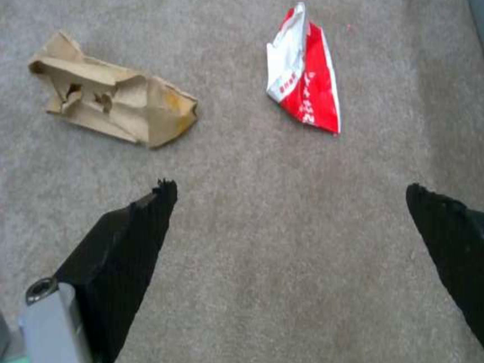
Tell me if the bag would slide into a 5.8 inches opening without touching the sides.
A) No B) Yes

B

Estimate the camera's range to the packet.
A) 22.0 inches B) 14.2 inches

B

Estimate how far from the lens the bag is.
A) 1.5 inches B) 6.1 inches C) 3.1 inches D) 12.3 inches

D

